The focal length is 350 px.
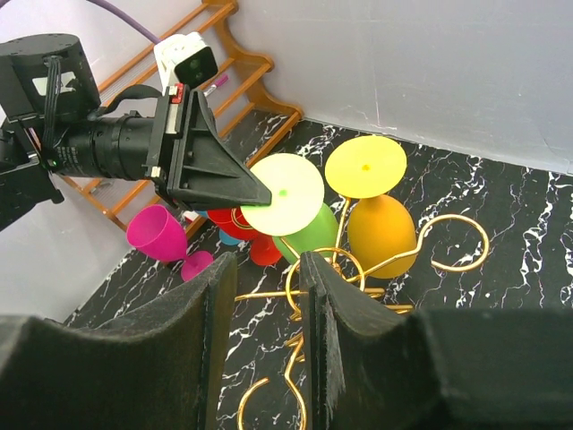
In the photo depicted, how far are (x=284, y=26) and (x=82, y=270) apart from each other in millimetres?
689

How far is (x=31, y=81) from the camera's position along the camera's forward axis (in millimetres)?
267

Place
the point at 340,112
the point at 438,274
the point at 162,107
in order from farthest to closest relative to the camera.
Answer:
the point at 340,112
the point at 438,274
the point at 162,107

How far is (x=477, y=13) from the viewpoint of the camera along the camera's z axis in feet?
1.61

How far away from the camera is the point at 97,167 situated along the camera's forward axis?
0.31 metres

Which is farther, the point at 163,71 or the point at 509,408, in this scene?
the point at 163,71

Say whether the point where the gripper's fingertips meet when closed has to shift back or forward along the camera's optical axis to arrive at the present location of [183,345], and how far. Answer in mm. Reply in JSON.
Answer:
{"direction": "back", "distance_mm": 70}

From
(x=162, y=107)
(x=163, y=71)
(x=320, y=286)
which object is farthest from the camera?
(x=163, y=71)

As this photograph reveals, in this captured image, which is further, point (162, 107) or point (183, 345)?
point (162, 107)

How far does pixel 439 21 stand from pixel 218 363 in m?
0.59

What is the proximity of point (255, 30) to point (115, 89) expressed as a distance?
0.32 metres

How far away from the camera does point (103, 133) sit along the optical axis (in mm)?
302

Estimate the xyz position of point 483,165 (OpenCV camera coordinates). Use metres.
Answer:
(0.360, -0.097, 0.640)

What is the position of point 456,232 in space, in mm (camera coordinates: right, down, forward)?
(283, 24, 586)

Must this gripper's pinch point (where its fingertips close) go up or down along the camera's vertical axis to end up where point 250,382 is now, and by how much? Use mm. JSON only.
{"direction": "down", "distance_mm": 244}

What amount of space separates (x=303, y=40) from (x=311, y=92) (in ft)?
0.41

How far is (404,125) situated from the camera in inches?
28.72

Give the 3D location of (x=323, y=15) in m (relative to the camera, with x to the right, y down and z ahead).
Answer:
(0.067, -0.370, 0.638)

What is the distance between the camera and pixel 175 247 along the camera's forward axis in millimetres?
614

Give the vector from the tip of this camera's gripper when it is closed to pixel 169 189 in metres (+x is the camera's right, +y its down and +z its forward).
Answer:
(-0.087, -0.040, 0.136)

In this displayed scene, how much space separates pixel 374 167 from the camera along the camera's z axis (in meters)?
0.32

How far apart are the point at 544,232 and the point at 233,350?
0.53m

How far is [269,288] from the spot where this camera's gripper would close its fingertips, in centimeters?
50.4

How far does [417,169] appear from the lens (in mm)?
681

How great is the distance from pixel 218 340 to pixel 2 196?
0.870 ft

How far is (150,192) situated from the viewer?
0.85 meters

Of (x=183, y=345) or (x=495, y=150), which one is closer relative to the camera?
(x=183, y=345)
